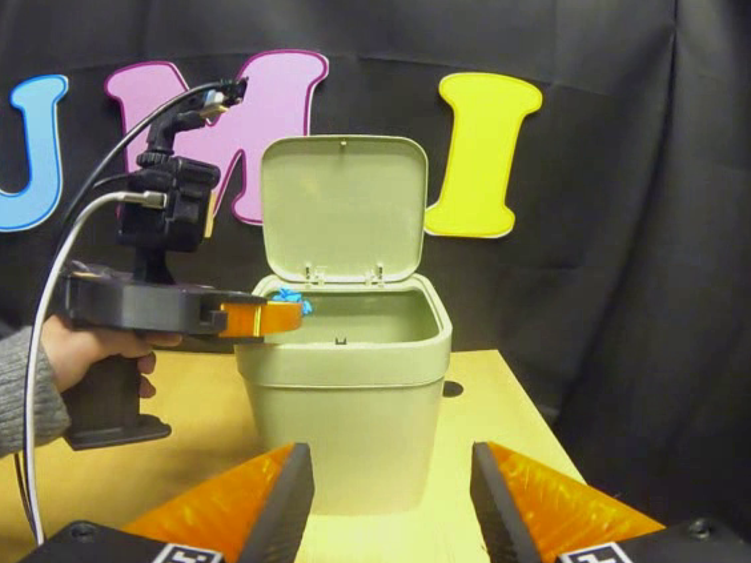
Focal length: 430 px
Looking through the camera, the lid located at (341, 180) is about 46.8 cm away.
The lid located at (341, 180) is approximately 18.8 cm in width.
